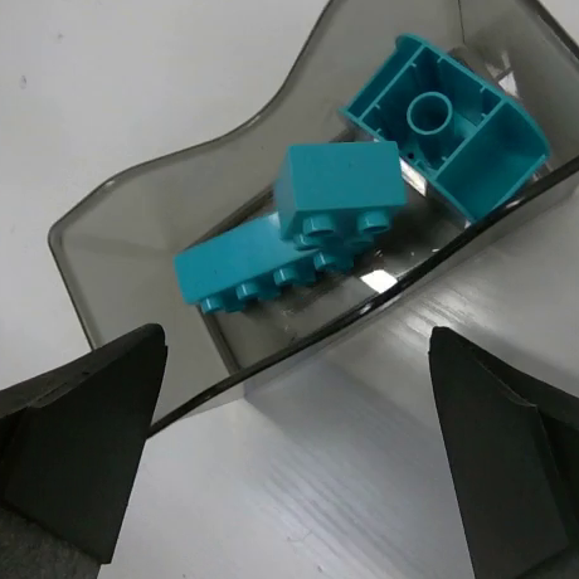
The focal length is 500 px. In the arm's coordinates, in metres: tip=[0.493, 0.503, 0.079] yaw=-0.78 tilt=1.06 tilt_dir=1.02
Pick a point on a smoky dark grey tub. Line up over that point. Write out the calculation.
Smoky dark grey tub: pixel (117, 234)
Spot straight below the gripper: (295, 336)
Offset right in the image ≈ -0.074 m
Offset up in the image ≈ 0.036 m
Image right, in the arm's axes = (cos(yaw), sin(yaw)) = (cos(-0.78), sin(-0.78)) = (0.711, -0.703)
Image up, in the arm's axes = (-sin(yaw), cos(yaw)) = (0.703, 0.711)
Move = offset right · image right + offset up · image up = -0.074 · (0.711, -0.703) + 0.036 · (0.703, 0.711) = (-0.027, 0.078) m
New position = tip + move = (0.493, 0.503) + (-0.027, 0.078) = (0.466, 0.581) m
Distance to move = √((-0.027)² + 0.078²) = 0.083 m
Lined up already (within 0.02 m)? 0.083 ≥ 0.02, so no
